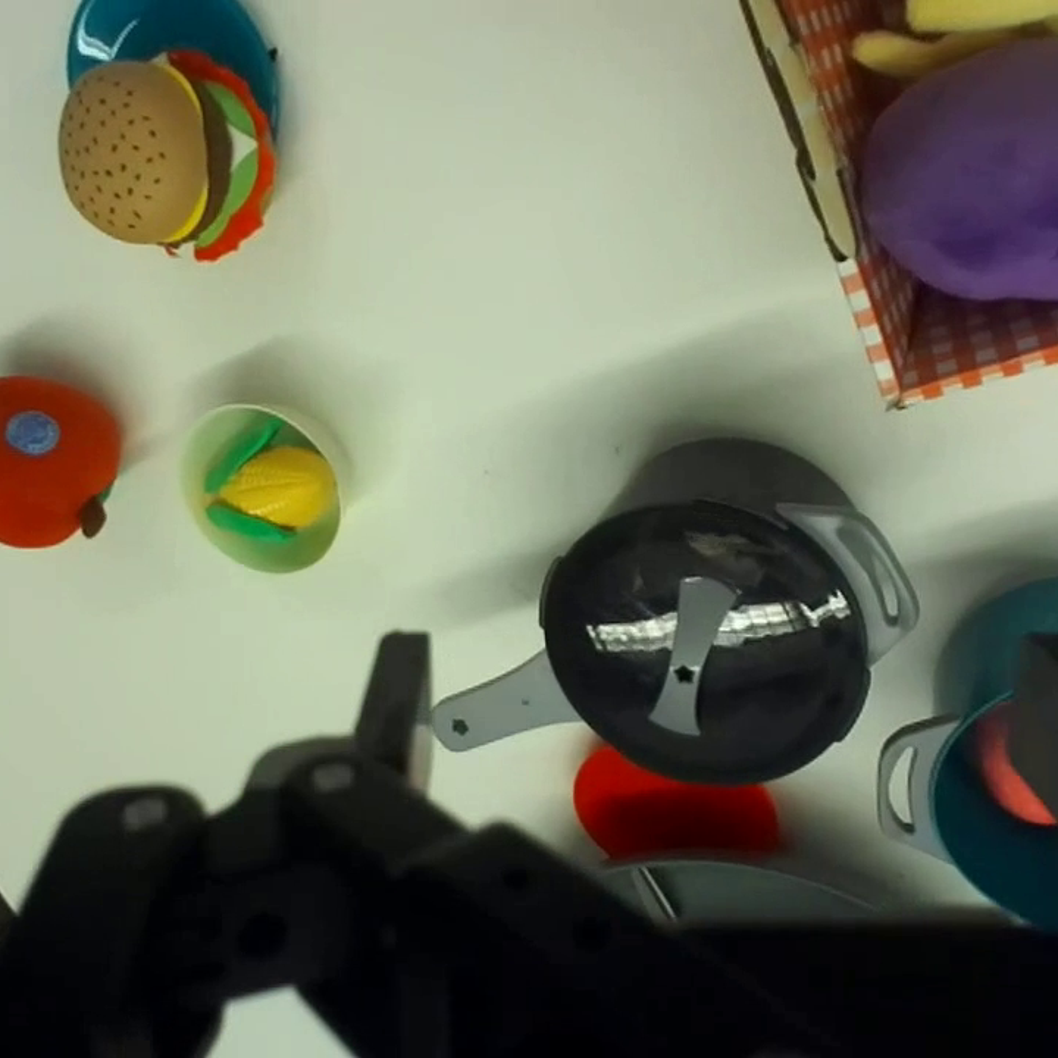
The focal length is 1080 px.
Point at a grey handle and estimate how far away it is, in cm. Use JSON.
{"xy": [838, 526], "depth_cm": 34.8}
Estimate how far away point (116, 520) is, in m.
0.548
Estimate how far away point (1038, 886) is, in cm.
38.8
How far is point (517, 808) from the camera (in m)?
0.547
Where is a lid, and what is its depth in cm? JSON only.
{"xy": [701, 619], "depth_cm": 36.1}
